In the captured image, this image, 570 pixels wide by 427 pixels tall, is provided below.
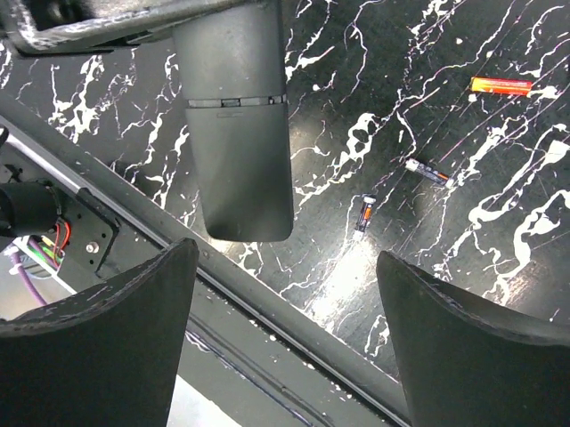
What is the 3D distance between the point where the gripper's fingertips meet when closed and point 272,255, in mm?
217

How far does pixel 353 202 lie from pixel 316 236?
0.163 feet

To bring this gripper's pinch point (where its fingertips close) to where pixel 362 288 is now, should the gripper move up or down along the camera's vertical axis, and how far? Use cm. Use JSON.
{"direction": "down", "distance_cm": 5.1}

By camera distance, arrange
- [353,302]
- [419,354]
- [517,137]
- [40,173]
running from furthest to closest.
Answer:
1. [40,173]
2. [353,302]
3. [517,137]
4. [419,354]

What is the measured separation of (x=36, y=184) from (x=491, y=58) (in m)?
0.485

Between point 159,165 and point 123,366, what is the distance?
331 mm

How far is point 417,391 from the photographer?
10.4 centimetres

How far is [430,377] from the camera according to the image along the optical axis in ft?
0.308

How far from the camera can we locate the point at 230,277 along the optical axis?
0.386 metres

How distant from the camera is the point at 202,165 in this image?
0.442 feet

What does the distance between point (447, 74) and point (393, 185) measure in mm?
105

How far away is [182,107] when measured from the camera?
0.368 meters

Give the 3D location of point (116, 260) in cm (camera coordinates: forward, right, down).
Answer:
(41.8, -20.8, 5.2)

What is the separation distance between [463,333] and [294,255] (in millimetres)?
285

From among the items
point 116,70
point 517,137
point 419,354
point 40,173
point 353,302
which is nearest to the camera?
point 419,354

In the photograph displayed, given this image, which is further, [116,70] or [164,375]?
[116,70]

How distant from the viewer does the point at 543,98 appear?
0.921 feet

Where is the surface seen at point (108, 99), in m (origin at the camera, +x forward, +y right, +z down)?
(0.391, -0.204, -0.134)

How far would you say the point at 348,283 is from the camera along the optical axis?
1.140ft

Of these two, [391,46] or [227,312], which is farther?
[227,312]

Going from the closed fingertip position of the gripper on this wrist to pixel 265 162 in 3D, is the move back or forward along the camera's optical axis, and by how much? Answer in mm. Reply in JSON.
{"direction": "back", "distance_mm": 19}

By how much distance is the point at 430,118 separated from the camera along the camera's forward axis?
0.305 meters

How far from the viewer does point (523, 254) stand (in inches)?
11.86

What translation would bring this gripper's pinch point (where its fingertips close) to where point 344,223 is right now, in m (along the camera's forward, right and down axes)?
(0.190, 0.056, -0.013)

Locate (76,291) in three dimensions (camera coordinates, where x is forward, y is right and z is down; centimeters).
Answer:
(44.0, -27.1, 9.5)

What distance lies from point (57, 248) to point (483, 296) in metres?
0.484

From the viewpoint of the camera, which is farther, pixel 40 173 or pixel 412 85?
pixel 40 173
